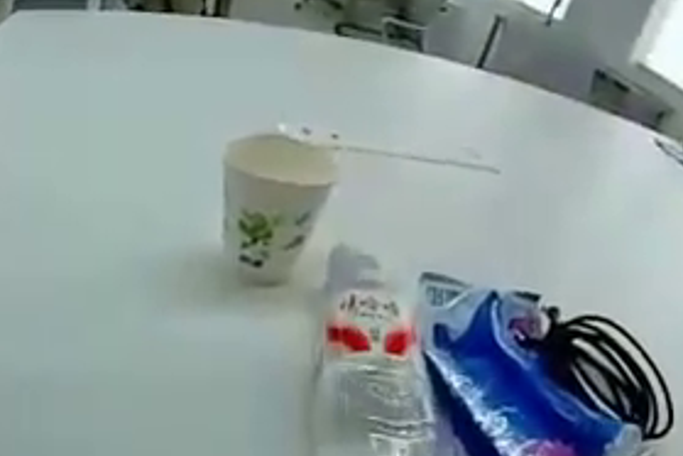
[request] To carry something from the blue plastic packet at pixel <515, 391> over to the paper cup, which direction in the camera image does the arm travel, right or left?
[reply] Left.
[request] Sliding the camera sideways to get the blue plastic packet at pixel <515, 391> out of the shot quickest, which way should it move, right or left?
[reply] Left.
